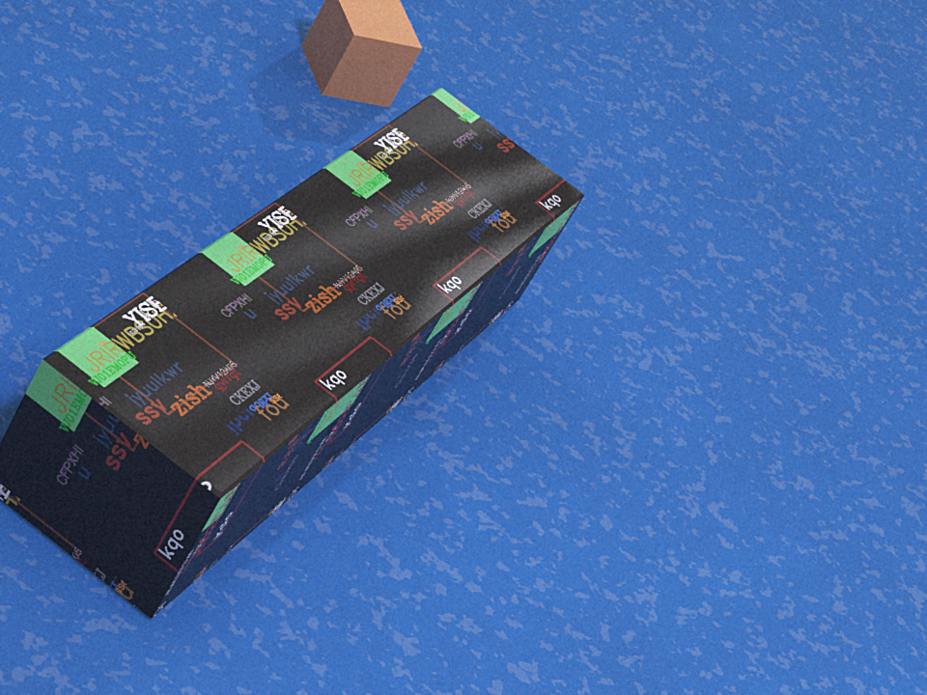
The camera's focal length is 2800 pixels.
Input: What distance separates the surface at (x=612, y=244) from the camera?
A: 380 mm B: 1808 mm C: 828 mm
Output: C
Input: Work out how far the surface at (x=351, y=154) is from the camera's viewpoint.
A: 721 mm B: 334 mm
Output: A
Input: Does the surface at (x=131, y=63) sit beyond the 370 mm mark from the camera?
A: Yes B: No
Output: A
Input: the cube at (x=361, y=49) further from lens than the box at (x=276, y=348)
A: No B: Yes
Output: B
